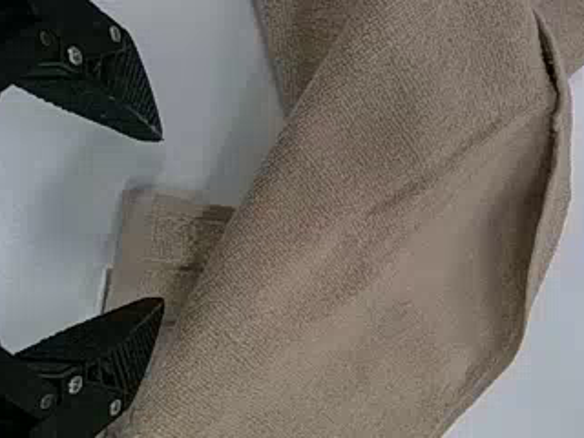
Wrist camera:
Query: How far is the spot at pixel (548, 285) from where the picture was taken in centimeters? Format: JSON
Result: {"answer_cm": 31.9}
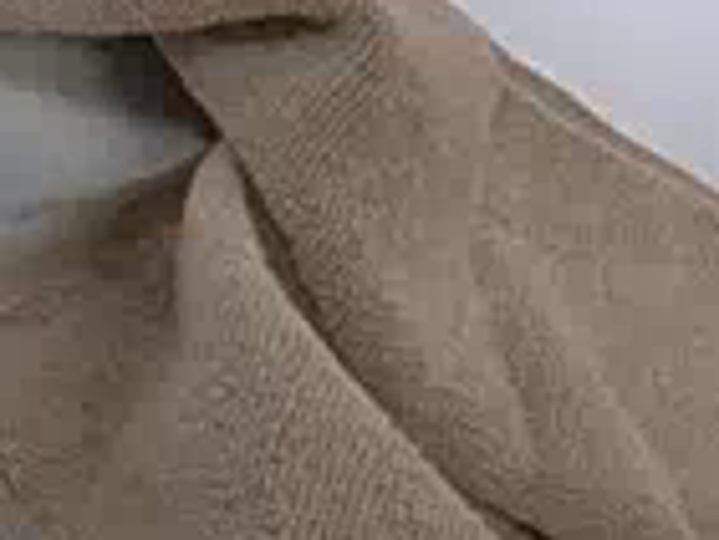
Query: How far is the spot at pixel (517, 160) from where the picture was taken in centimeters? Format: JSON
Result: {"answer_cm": 36.0}
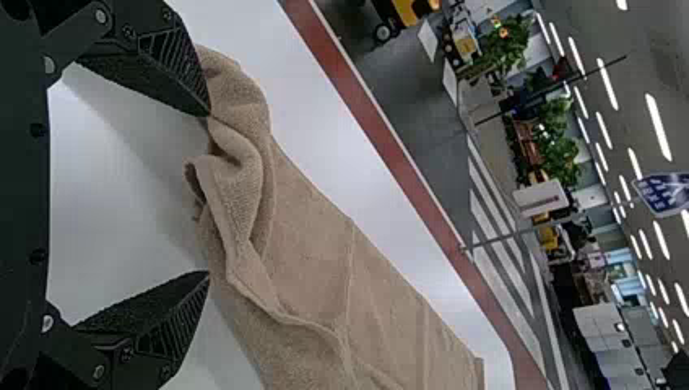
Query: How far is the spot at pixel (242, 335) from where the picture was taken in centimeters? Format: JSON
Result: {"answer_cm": 31.7}
